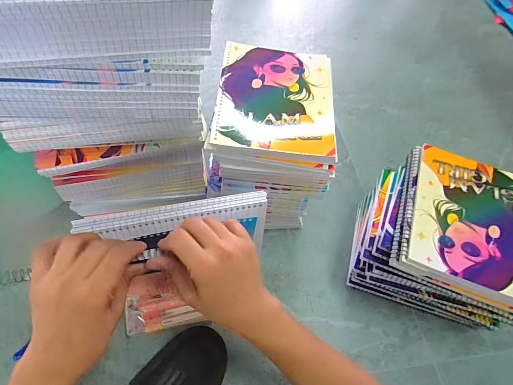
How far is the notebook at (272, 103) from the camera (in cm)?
40.8
